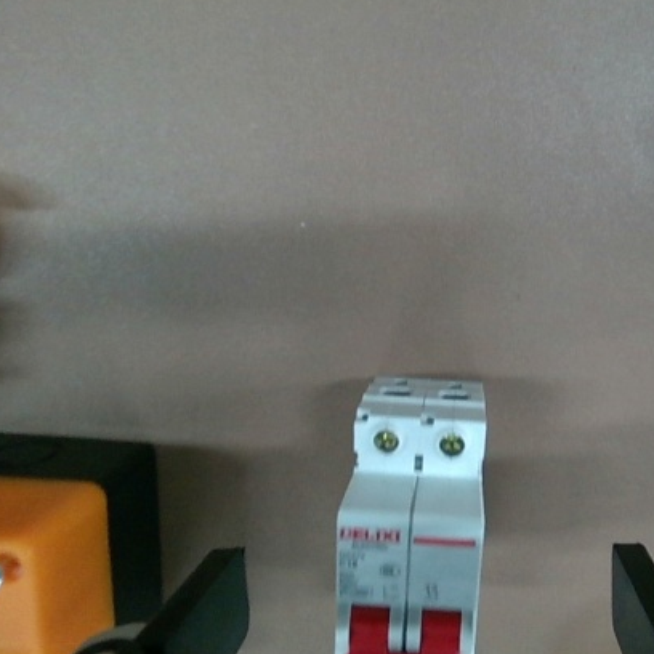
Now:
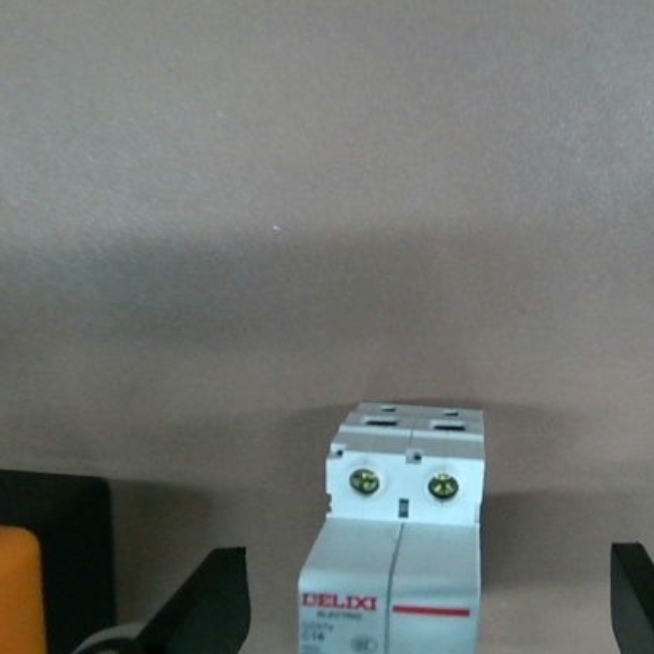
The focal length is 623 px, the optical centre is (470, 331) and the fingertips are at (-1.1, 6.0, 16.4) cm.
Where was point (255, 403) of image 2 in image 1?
[285, 377]
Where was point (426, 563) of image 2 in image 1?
[439, 506]
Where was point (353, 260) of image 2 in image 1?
[369, 253]
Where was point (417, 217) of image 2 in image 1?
[426, 215]
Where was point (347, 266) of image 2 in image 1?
[364, 258]
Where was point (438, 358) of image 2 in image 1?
[444, 337]
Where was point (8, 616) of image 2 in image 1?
[84, 556]
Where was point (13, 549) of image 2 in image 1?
[84, 499]
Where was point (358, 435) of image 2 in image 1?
[378, 403]
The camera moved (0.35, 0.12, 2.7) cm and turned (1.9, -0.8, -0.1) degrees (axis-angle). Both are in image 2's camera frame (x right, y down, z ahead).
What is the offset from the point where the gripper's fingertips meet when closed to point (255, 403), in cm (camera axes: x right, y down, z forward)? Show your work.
In image 1: (285, 377)
Lens distortion: small
With the camera's turn undone = (285, 377) rotated by (-1.9, 0.8, 0.1) degrees = (294, 397)
Shift in x = 294 - 255 = 39 px
Pixels from centre = 294 - 470 = -176 px
Depth = (focal length × move right - pixels from centre × move ahead) / shift = (623 × 0.35 - (-176) × 2.7) / 39 = (218.05 - (-475.2)) / 39 = 693.25 / 39 = 17.8 cm
Right of the camera = (x - centre x) × depth / focal length = (255 - 470) × 17.8 / 623 = -6.1 cm
Down from the camera = (y - centre y) × depth / focal length = (403 - 331) × 17.8 / 623 = 2.1 cm
From the fingertips = (right, down, depth) - fingertips = (-6.1, 2.1, 17.8) - (-1.1, 6.0, 16.4) = (-5.0, -3.9, 1.4) cm
If I closed now, would that point be between the fingertips? no
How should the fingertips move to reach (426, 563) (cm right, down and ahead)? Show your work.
In image 1: (439, 506)
Lens distortion: small
With the camera's turn undone = (439, 506) rotated by (-1.9, 0.8, 0.1) degrees = (447, 528)
Shift in y = 528 - 563 = -35 px
Pixels from centre = 528 - 331 = 197 px
Depth = (focal length × move down - pixels from centre × move ahead) / shift = (623 × 0.12 - 197 × 2.7) / (-35) = (74.76 - 531.9) / (-35) = -457.14 / (-35) = 13.1 cm
Right of the camera = (x - centre x) × depth / focal length = (426 - 470) × 13.1 / 623 = -0.9 cm
Down from the camera = (y - centre y) × depth / focal length = (563 - 331) × 13.1 / 623 = 4.9 cm
From the fingertips = (right, down, depth) - fingertips = (-0.9, 4.9, 13.1) - (-1.1, 6.0, 16.4) = (0.2, -1.1, -3.3) cm
If I closed now, would that point be between the fingertips? maybe
